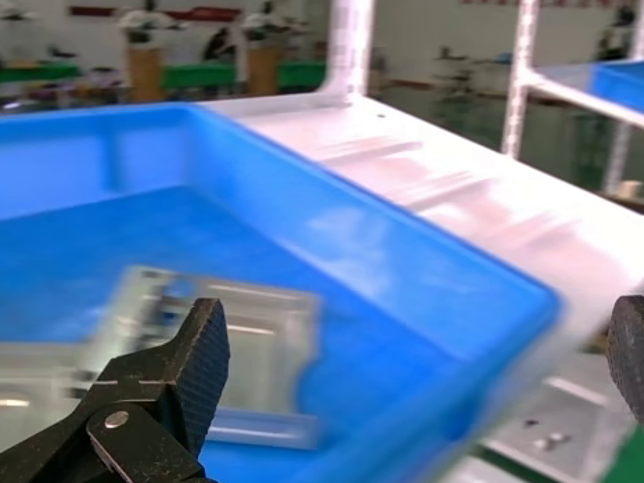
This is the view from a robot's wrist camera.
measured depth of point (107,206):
493mm
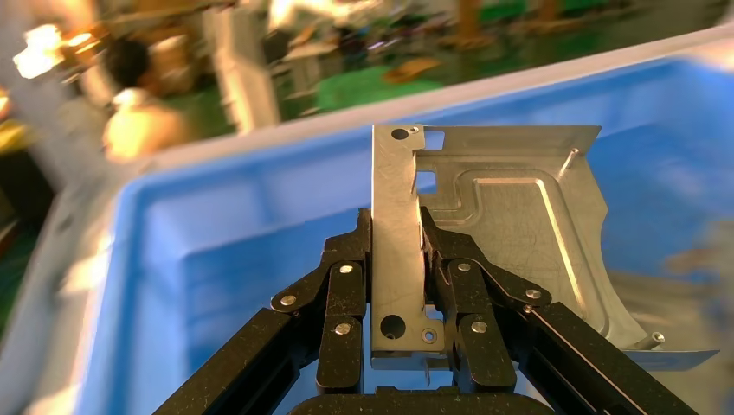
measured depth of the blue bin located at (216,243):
327mm
